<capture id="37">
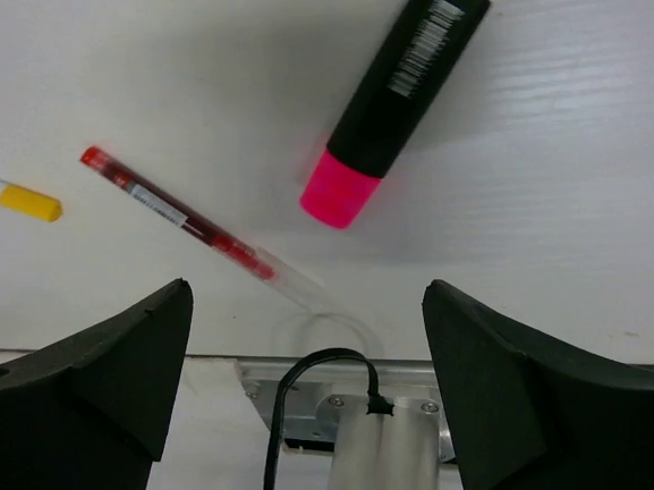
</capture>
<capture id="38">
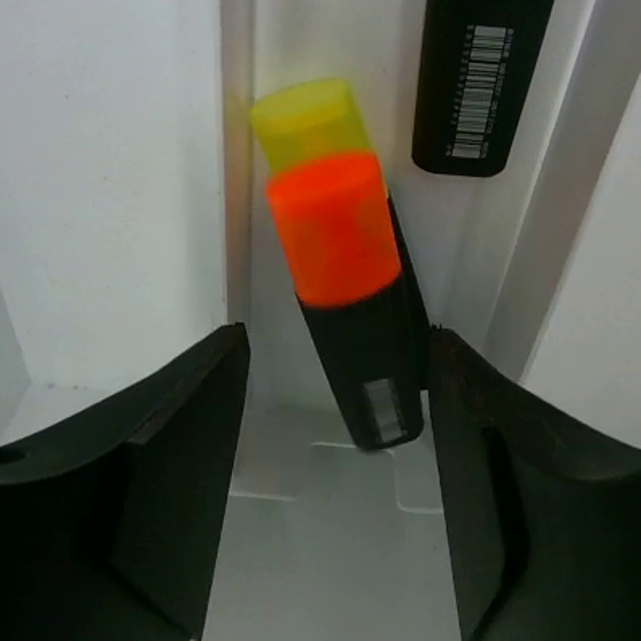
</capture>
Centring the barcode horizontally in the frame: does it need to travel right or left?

Left.

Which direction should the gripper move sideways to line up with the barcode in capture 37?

Right.

